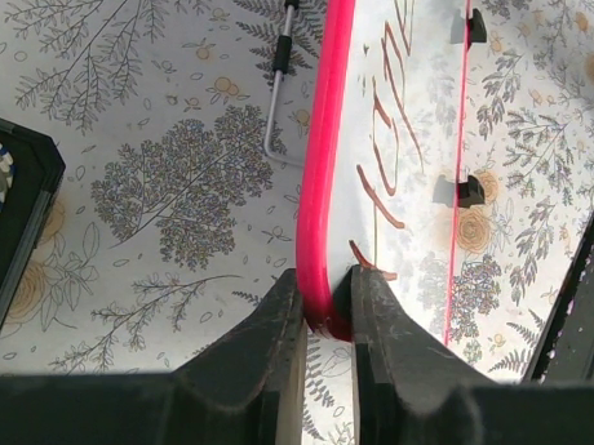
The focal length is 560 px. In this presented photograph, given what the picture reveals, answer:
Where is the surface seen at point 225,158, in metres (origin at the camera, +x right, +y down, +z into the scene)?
(-0.046, -0.042, 0.367)

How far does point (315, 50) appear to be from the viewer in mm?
409

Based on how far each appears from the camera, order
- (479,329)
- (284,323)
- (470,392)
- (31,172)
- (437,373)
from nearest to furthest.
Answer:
(470,392) < (437,373) < (284,323) < (31,172) < (479,329)

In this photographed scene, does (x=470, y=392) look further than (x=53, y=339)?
No

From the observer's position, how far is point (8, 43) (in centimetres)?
32.7

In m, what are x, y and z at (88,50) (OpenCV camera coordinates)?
(-0.125, -0.104, 0.344)

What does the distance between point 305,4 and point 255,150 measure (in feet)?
0.411

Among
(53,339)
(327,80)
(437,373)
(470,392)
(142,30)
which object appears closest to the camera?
(470,392)

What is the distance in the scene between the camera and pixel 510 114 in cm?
48.5

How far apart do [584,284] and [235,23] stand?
37.2 cm

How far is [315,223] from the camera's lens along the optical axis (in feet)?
0.394

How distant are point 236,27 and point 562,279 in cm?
34.5

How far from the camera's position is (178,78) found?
0.364 meters

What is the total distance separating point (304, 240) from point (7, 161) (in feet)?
0.659

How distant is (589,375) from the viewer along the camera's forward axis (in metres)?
0.466

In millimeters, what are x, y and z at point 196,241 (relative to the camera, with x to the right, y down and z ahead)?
(-61, 12, 351)

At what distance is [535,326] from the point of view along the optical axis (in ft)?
1.481

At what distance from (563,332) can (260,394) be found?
0.467 meters

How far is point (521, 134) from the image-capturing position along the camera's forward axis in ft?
1.592

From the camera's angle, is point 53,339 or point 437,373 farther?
point 53,339

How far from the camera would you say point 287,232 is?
1.232 ft

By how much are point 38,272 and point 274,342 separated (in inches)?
10.23

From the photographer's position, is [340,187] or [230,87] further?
[230,87]
